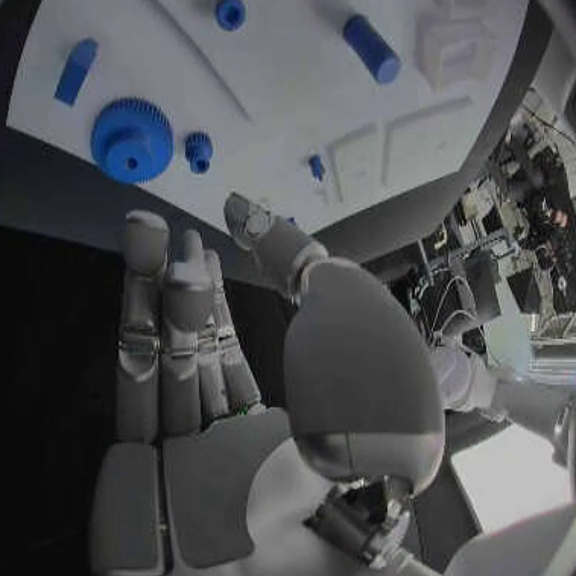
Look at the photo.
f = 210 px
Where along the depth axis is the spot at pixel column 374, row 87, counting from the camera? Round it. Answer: 13 centimetres
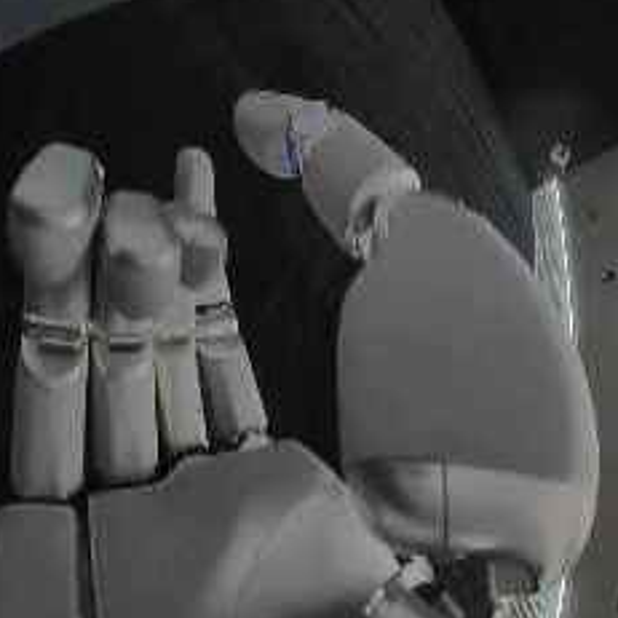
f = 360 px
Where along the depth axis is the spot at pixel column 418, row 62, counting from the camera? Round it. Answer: 165 centimetres
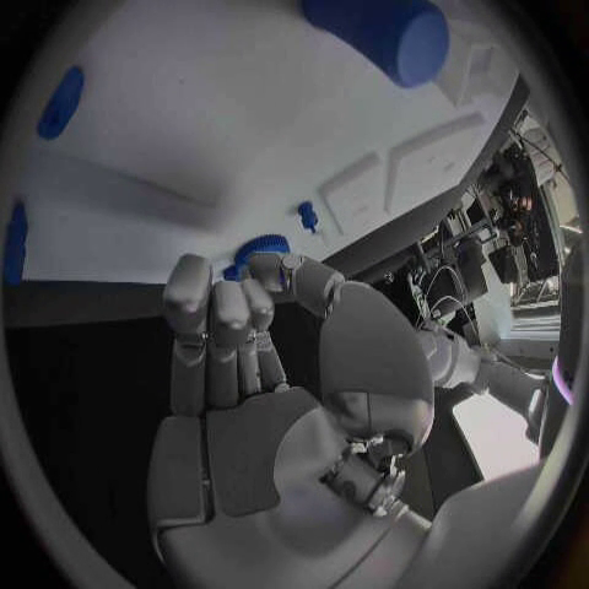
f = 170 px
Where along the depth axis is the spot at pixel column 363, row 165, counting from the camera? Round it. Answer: 10 centimetres
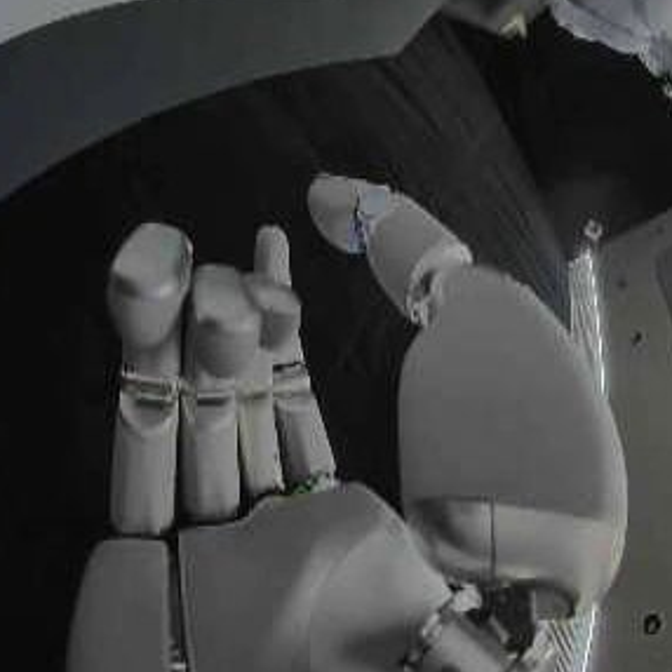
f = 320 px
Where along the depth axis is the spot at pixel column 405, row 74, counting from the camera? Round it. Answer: 132 centimetres
